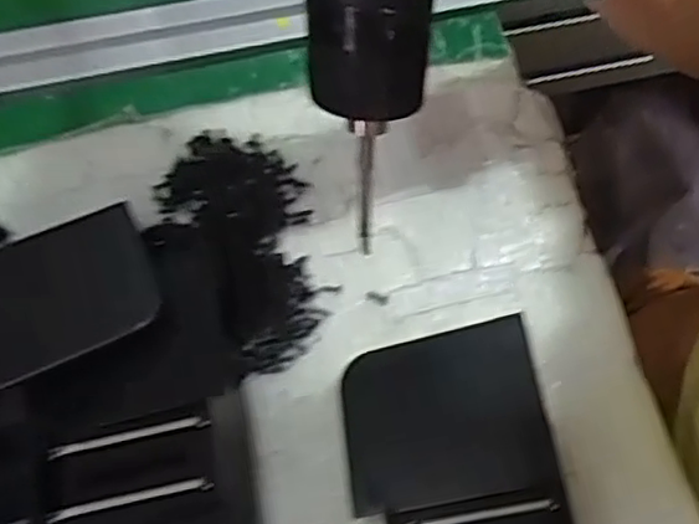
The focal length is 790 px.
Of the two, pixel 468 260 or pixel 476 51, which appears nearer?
pixel 468 260

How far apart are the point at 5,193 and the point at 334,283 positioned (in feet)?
0.501

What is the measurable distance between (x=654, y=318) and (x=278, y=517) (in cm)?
27.4

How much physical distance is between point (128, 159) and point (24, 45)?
10.3 cm

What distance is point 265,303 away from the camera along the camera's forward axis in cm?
32.5

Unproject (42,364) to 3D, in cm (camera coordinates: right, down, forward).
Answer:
(-10.0, 3.5, 28.7)

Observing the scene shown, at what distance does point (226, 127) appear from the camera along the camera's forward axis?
37.8 centimetres

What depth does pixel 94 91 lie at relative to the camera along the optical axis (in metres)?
0.413

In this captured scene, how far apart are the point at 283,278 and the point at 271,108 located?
0.310ft

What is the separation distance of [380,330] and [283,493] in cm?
7.1

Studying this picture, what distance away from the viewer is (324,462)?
29.2cm

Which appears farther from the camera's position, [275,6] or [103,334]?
[275,6]

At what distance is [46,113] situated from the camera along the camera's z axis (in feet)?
1.340

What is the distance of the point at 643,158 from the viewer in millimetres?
1043

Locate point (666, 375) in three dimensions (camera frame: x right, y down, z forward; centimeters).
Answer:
(16.9, 6.0, 39.8)

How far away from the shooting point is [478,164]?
13.69 inches

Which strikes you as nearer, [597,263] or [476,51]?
[597,263]

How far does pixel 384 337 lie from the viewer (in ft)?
1.029

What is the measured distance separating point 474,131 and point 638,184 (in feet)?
2.594

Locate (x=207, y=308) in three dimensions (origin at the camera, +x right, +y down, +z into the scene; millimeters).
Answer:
(-53, 19, 324)

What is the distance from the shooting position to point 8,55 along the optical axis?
0.433m
